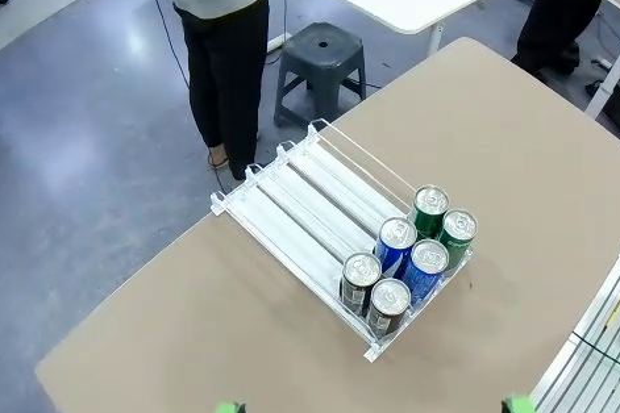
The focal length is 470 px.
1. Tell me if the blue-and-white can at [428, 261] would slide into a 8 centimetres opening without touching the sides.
Yes.
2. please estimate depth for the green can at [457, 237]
64.8 centimetres.
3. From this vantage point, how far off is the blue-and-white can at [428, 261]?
62.5 centimetres.
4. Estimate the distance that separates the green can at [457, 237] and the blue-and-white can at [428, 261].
5.9 centimetres.
